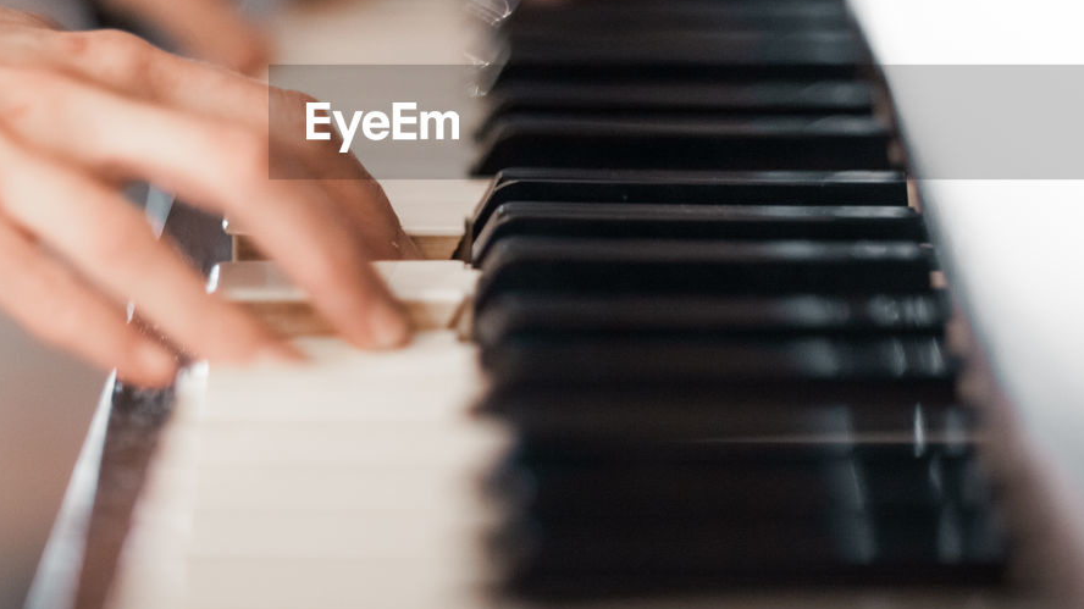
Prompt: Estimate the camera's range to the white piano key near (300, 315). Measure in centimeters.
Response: 28.1cm.

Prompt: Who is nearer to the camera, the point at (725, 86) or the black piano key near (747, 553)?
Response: The black piano key near (747, 553).

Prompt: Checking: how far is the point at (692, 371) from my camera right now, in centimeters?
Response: 25.8cm.

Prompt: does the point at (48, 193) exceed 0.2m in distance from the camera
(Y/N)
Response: Y.

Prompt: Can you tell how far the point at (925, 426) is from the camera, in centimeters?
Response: 25.4cm.

